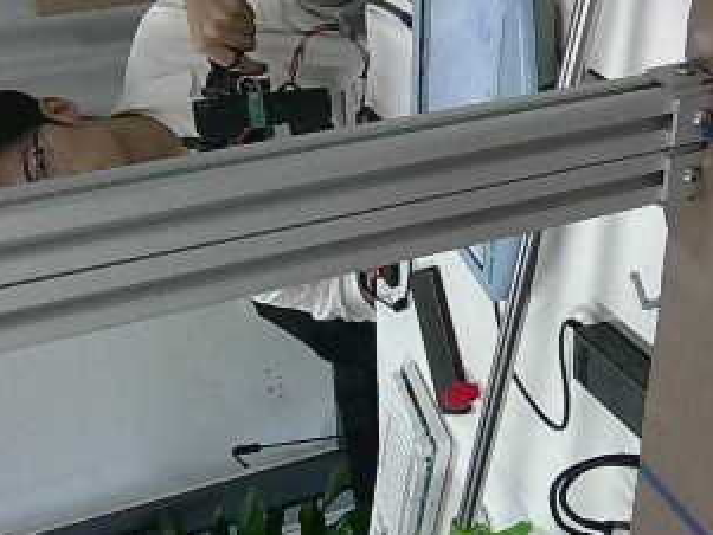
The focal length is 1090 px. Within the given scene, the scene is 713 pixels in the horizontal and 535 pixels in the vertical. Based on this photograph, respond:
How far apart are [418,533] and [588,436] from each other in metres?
0.485

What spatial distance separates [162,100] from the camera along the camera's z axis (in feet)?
4.873

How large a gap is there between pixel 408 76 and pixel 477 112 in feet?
1.974

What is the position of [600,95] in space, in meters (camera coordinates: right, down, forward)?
(0.117, -0.082, 0.521)

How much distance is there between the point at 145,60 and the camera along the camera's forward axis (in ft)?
4.959

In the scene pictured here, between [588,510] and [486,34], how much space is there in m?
0.399

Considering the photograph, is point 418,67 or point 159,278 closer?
point 159,278

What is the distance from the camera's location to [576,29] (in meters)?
0.720

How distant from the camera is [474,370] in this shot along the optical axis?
43.52 inches

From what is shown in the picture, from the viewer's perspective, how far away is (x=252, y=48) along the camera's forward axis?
121.2 cm

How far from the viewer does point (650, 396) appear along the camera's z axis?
0.649 meters

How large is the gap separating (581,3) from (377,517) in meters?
0.962

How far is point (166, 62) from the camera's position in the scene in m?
1.489

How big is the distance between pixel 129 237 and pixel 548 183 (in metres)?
0.195

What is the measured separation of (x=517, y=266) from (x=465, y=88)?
6.65 inches

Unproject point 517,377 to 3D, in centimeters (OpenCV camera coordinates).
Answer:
(15.0, 10.2, 100.9)

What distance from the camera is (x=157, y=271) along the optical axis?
18.31 inches

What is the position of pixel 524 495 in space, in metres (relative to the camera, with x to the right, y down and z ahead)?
(0.164, 0.224, 1.058)

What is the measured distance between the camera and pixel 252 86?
46.08 inches
